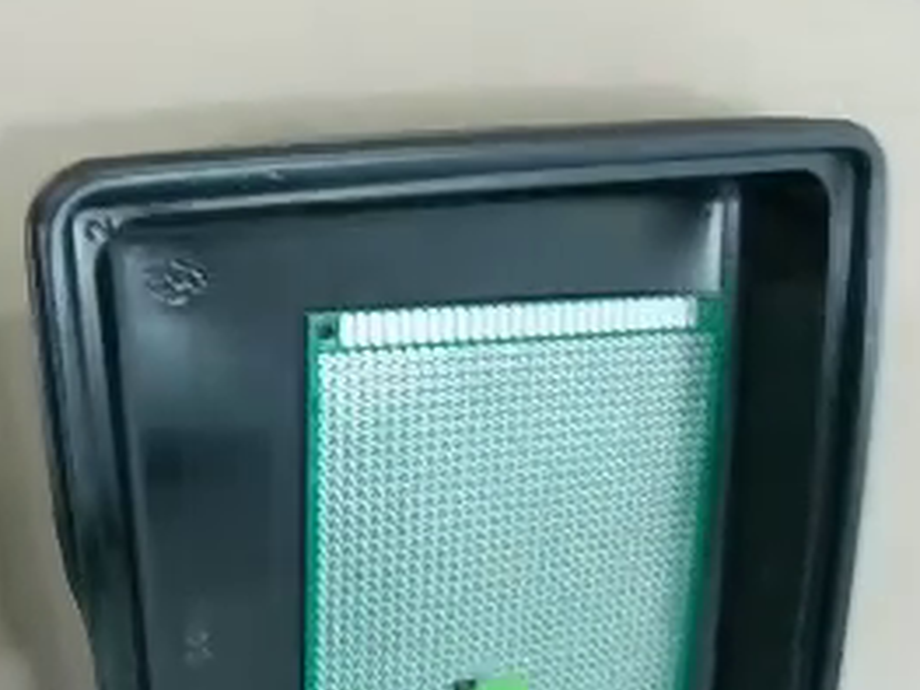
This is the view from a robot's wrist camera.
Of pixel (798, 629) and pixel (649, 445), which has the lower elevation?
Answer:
pixel (649, 445)
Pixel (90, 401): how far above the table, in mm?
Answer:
29
